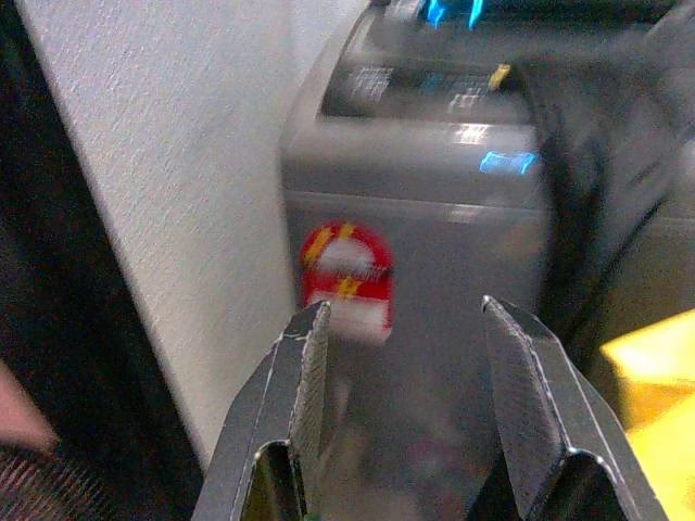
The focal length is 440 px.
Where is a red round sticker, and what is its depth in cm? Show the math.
Location: (345, 261)
Edge pixels: (302, 282), (392, 282)
Size in the image = 392 − 302 = 90 px
Real size ≈ 7.9 cm
Depth = focal length × real size / size in the image = 440 × 7.9 / 90 = 38.6 cm
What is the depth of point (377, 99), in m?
0.338
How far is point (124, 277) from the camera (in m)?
0.358
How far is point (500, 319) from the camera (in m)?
0.098
